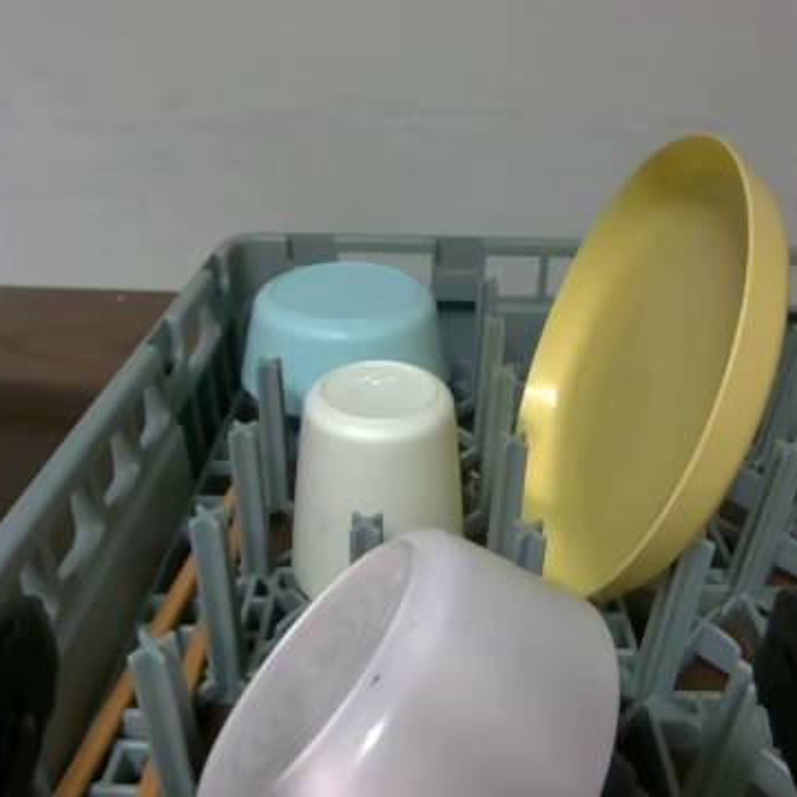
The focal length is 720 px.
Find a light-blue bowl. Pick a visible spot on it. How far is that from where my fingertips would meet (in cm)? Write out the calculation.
Where the fingertips would meet: pixel (392, 658), depth: about 9.5 cm
Light-blue bowl: pixel (344, 313), depth: about 36.6 cm
Forward = object depth - fingertip depth = 36.6 - 9.5 = 27.1 cm
Right of the fingertips: about -2.5 cm
Down from the fingertips: about -7.6 cm
Distance = sqrt(forward^2 + right^2 + down^2) = sqrt(27.1^2 + (-2.5)^2 + (-7.6)^2) = 28.3 cm
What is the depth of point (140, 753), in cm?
24.4
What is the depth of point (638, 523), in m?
0.268
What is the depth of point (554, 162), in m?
0.556
